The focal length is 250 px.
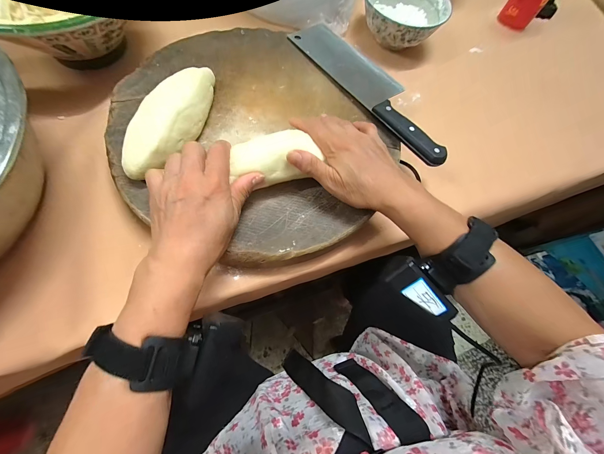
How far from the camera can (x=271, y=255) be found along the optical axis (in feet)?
0.865

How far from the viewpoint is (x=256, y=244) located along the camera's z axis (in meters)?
0.265

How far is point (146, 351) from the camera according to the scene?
179 mm

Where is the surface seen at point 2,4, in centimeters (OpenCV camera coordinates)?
(-34.0, -25.2, 28.8)

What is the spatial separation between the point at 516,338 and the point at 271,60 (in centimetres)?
43.4

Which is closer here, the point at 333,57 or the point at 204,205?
the point at 204,205

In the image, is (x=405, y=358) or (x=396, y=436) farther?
(x=405, y=358)

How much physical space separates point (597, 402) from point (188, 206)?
1.062ft

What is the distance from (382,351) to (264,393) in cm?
17.1

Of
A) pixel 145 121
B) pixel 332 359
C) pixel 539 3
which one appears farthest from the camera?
pixel 539 3

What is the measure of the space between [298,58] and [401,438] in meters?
0.468

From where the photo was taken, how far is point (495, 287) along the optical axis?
0.750 ft

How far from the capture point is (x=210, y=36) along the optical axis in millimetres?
374

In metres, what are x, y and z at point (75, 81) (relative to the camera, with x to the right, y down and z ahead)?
(-0.331, -0.212, 0.372)

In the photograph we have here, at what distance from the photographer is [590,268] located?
0.651 meters

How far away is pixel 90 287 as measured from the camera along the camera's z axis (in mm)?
262

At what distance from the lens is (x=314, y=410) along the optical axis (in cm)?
27.6

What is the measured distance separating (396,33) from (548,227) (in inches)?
31.07

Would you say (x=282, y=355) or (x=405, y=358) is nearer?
(x=405, y=358)

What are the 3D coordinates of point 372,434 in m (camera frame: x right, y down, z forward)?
(0.065, 0.190, 0.234)

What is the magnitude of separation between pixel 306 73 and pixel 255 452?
0.458 meters

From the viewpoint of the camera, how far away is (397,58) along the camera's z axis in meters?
0.473

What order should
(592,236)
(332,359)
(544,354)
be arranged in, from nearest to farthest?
(544,354)
(332,359)
(592,236)
